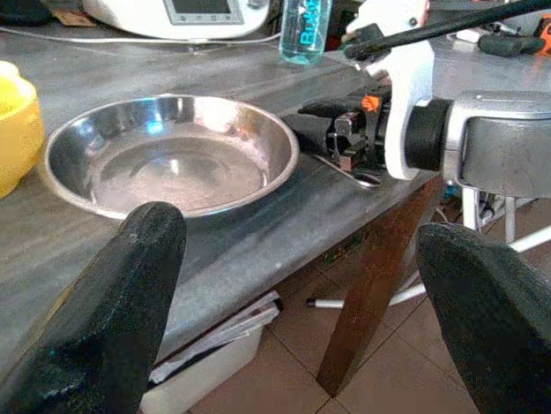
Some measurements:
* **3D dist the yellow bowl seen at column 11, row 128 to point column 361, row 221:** 8.5 inches.
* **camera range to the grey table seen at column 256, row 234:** 8.8 inches.
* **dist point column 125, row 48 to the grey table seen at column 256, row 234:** 16.6 inches.
